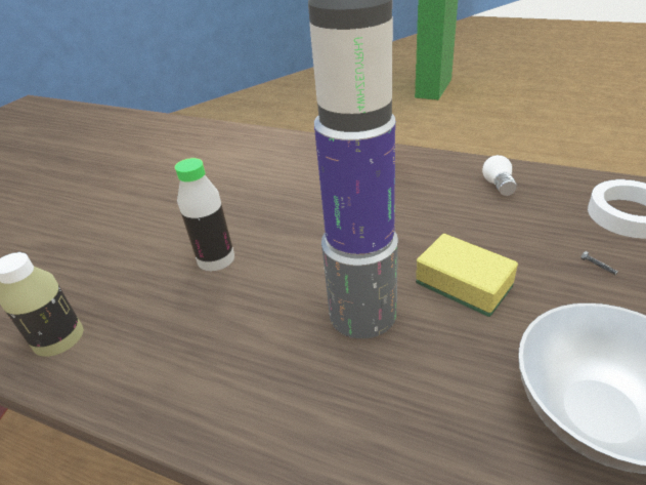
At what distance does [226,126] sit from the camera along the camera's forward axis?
3.126ft

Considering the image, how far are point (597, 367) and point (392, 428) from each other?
0.204m

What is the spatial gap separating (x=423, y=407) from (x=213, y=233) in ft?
1.019

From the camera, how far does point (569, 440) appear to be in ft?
1.135

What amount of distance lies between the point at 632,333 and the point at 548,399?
10.2cm

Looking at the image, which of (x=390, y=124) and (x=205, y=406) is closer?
(x=390, y=124)

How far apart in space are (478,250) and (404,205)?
0.172 meters

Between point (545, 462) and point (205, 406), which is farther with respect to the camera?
point (205, 406)

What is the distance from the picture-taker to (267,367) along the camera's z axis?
484 millimetres

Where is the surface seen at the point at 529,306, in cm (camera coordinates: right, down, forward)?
(22.8, 7.0, 51.5)

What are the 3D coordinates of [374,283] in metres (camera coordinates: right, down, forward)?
(0.048, 0.039, 0.449)

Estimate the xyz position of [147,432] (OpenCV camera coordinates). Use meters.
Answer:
(-0.157, 0.170, 0.440)

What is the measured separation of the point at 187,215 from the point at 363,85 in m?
0.299

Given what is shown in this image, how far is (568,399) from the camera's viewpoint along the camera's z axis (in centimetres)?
41.9

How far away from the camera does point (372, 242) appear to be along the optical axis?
1.393 feet

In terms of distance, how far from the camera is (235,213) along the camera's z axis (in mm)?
707

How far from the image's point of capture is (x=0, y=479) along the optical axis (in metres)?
1.242

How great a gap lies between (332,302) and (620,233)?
39.6cm

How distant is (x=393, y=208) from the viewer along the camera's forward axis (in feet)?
1.399

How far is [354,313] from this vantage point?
473mm
